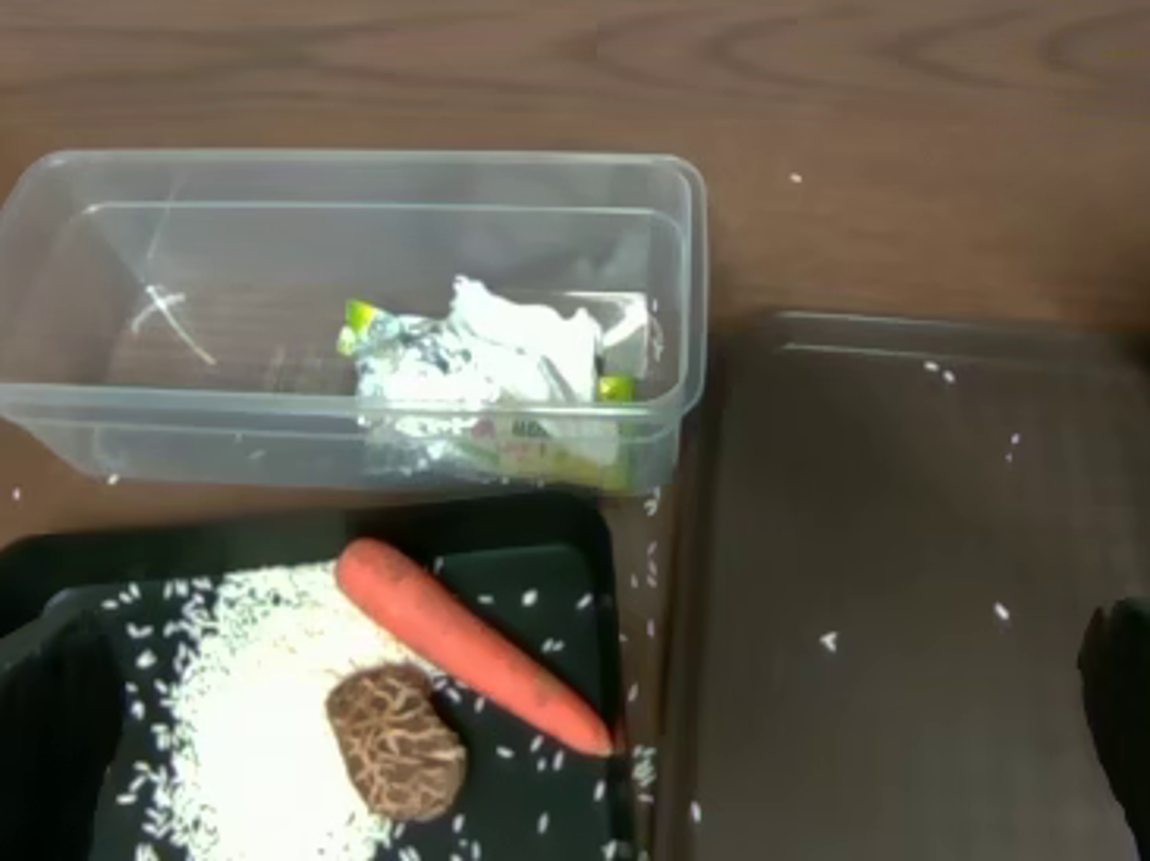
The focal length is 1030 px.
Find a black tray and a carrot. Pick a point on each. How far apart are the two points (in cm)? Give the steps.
Black tray: at (516, 545), depth: about 45.6 cm
Carrot: at (391, 589), depth: about 42.2 cm
Difference across the image: about 5.0 cm
Depth difference = 45.6 - 42.2 = 3.4 cm
Straight-line distance = sqrt(difference across the image^2 + depth difference^2) = sqrt(5.0^2 + 3.4^2) = 6.0 cm
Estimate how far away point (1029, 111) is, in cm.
59.5
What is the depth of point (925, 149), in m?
0.582
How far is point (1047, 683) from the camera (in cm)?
41.3
